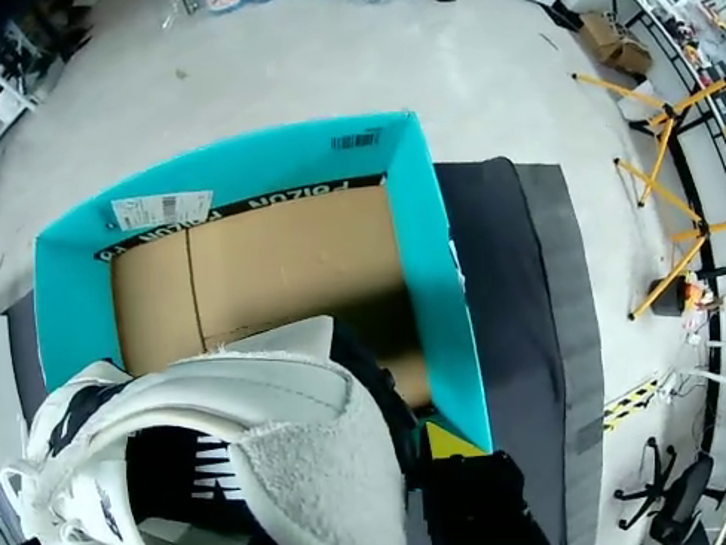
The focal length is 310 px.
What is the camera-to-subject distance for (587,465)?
1.115 feet

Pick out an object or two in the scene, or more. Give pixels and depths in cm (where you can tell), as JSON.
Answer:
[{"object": "teal shoebox", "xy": [446, 287], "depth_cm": 23.0}, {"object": "white shoe", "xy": [276, 437]}]

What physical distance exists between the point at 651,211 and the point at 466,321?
81.45 inches

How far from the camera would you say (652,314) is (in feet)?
3.926

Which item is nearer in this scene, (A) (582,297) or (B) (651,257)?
(A) (582,297)

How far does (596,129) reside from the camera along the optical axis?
4.424ft

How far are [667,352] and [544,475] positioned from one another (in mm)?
1794

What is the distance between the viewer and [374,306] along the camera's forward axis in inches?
13.73

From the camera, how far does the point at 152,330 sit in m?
0.328

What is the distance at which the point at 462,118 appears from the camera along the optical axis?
1278 millimetres

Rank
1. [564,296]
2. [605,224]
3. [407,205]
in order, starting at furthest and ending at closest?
[605,224], [564,296], [407,205]

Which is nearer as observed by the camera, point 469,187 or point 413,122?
point 413,122

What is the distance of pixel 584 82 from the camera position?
1.416 m

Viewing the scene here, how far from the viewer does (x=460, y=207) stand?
382mm

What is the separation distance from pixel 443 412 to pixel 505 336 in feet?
0.444

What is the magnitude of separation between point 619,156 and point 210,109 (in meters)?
2.274

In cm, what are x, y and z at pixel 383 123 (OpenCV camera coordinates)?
(1.4, -12.1, 23.4)

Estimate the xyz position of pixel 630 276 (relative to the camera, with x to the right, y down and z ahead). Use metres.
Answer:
(1.408, -0.026, 1.216)
